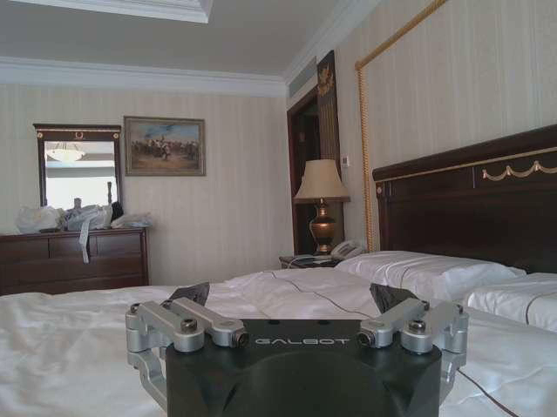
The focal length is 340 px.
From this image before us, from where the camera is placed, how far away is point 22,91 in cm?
320.3

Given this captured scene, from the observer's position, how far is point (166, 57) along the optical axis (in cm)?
333.2

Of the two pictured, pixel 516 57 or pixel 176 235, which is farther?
pixel 176 235

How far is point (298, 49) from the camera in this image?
11.013 ft

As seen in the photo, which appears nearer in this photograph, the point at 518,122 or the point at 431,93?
the point at 518,122

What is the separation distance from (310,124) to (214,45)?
1.334 m

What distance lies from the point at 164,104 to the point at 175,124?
0.234 meters

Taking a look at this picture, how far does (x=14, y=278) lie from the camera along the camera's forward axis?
2.709 m

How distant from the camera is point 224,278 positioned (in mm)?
3715

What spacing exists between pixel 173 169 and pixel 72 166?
0.951 metres

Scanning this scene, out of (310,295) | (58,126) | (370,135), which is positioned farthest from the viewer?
(58,126)

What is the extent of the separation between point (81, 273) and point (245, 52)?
8.325 feet

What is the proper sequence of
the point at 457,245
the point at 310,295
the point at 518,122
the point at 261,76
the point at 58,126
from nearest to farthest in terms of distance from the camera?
the point at 310,295
the point at 518,122
the point at 457,245
the point at 58,126
the point at 261,76

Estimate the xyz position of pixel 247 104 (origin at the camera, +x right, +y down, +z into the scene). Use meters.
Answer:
(-0.358, -1.193, 3.888)

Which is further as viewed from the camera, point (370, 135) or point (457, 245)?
point (370, 135)

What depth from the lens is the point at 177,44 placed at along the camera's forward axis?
3096 mm

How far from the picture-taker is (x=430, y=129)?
73.80 inches

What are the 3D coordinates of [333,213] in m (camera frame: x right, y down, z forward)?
(0.466, 0.044, 2.917)

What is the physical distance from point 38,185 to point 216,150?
1.758 metres

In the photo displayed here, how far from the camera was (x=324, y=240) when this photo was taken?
2643 mm

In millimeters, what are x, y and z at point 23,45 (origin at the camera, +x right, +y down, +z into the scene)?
(-2221, -1425, 2934)

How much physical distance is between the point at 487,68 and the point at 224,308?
1.537 meters

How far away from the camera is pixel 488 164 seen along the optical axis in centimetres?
148.4
